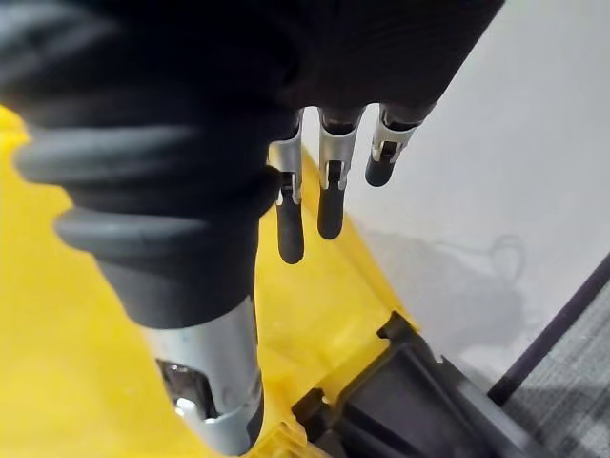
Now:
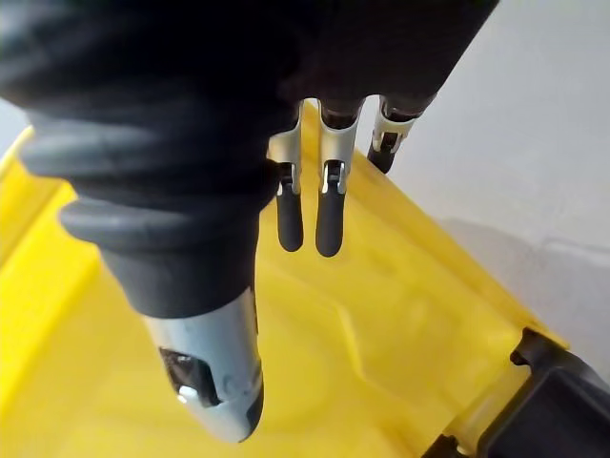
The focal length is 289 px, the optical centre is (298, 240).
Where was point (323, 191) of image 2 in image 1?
moved
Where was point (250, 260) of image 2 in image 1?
on the gripper
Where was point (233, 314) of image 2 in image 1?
on the gripper
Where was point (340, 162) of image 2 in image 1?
on the gripper
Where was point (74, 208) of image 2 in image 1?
on the gripper
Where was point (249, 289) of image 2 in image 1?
on the gripper
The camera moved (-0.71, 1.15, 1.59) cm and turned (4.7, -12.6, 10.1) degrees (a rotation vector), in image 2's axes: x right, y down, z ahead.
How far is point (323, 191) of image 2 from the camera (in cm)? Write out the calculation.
Same point in image 1: it moved, so can't triangulate
Depth ≈ 12.8 cm
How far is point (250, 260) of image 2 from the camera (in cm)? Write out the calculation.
Same point in image 1: it moves with the camera, so can't triangulate
Depth ≈ 6.4 cm
